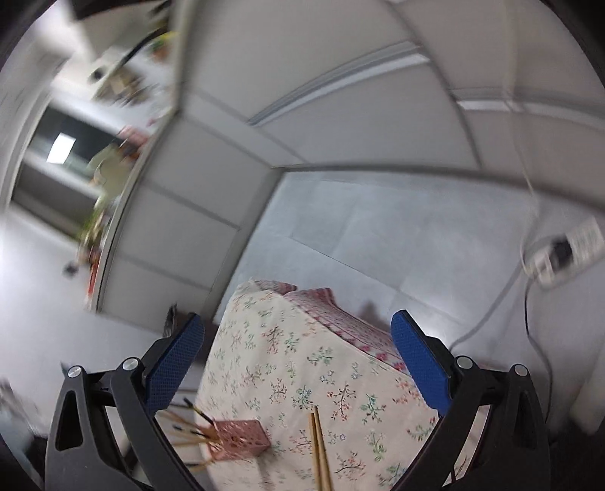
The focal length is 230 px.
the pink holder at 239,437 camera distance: 31 cm
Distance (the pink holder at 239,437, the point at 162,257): 107 cm
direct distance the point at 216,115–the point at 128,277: 96 cm
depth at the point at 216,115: 84 cm
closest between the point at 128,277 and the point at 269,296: The point at 269,296
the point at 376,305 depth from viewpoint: 60 cm
